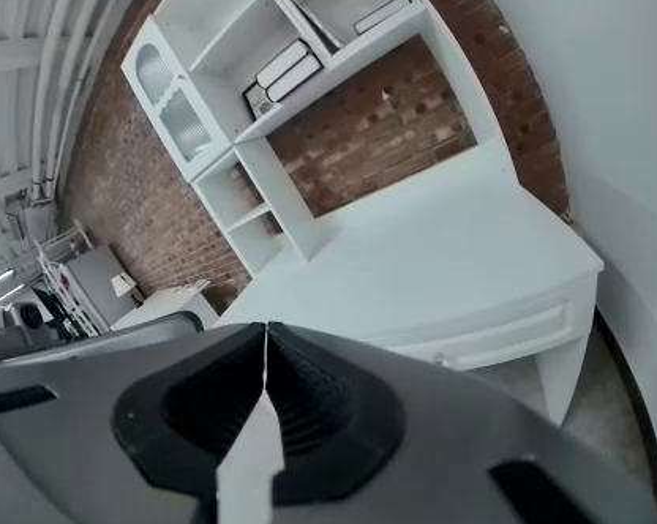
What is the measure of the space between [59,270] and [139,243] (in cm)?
113.6

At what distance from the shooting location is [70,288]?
1.690 m

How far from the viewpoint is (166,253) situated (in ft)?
5.497

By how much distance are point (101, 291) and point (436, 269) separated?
2.779 m

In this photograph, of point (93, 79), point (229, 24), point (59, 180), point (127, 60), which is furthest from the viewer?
point (59, 180)

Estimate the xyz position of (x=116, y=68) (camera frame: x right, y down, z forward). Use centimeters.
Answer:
(-136.0, -123.4, 83.3)

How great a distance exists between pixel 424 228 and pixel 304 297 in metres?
0.397

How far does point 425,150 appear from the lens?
2.761 feet

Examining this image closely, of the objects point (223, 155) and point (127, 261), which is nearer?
point (223, 155)

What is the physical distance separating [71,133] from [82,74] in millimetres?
824

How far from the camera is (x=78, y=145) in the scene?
4.302 feet

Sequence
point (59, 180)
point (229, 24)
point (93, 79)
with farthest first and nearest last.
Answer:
point (59, 180)
point (93, 79)
point (229, 24)

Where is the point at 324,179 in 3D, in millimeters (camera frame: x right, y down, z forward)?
(-9, -357, 1003)

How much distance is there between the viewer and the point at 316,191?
1047mm

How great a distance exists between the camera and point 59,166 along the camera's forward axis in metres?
1.372

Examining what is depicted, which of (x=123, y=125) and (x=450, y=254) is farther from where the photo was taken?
(x=123, y=125)

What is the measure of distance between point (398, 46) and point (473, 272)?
2.547ft

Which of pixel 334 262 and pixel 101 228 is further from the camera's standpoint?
pixel 101 228

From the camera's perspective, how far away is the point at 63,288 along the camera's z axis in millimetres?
1743

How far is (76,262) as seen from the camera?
1.593 metres

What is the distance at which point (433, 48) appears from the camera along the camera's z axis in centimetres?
54.9

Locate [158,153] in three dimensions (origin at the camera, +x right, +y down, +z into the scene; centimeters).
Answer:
(-106.0, -65.6, 115.0)

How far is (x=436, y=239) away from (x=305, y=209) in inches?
21.40
